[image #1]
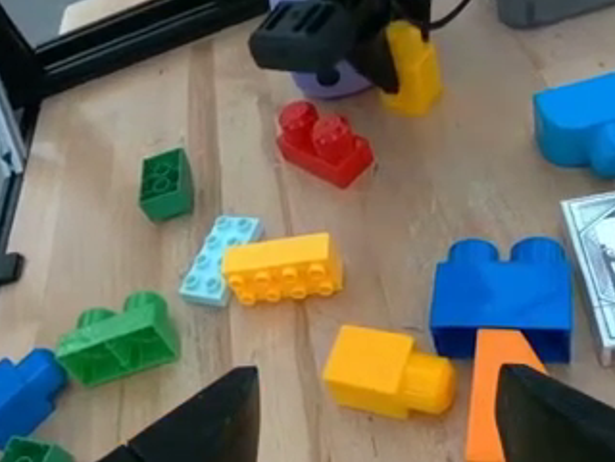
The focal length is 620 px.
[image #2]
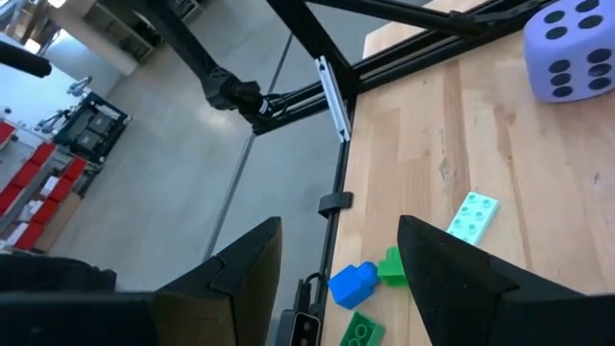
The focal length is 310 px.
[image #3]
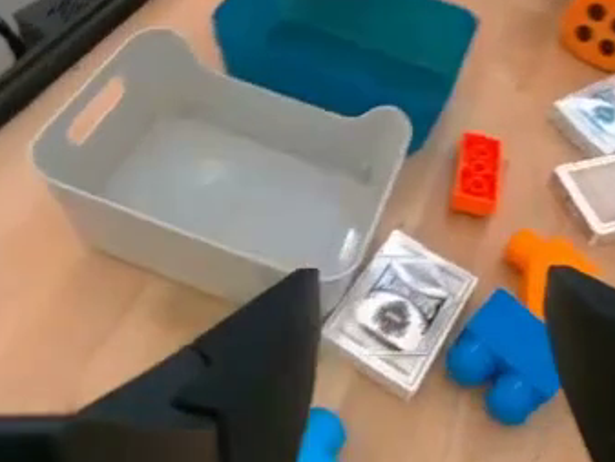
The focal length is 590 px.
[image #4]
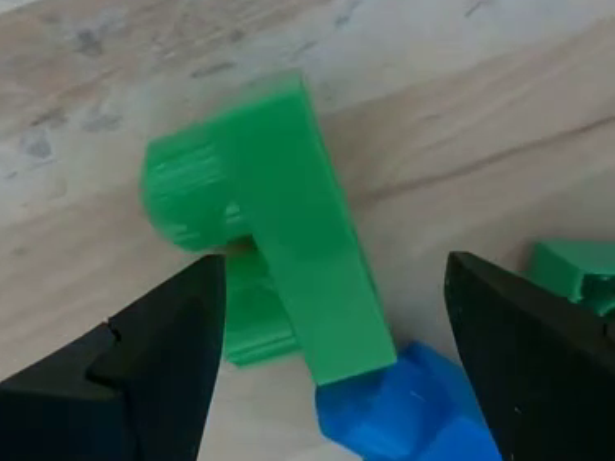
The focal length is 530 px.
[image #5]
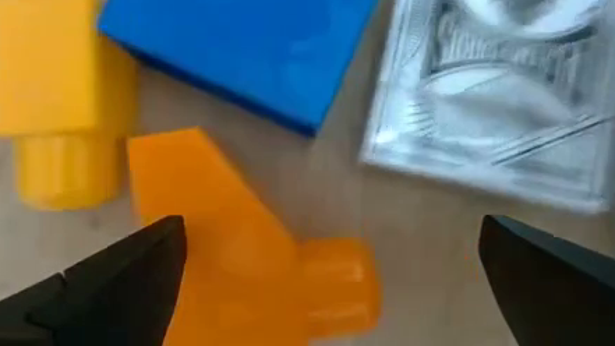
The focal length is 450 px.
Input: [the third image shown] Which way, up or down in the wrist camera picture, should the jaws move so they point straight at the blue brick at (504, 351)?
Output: down
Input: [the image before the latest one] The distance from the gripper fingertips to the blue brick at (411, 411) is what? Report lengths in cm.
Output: 4.5 centimeters
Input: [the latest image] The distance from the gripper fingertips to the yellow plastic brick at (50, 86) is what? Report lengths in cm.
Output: 8.1 centimeters
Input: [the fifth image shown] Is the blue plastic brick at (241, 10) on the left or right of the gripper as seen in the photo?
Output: left
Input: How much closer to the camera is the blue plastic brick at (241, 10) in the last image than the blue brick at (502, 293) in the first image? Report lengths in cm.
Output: 17.9 centimeters
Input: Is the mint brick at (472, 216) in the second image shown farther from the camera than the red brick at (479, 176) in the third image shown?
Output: no
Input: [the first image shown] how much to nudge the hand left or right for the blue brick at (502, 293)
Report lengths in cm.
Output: 7.7 centimeters to the right
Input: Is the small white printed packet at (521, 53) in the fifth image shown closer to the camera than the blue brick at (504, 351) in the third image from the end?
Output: yes
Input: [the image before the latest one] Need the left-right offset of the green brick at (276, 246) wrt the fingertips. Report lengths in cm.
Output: 1.2 centimeters to the left
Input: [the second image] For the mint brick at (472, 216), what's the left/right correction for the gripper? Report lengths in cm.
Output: 16.6 centimeters to the right
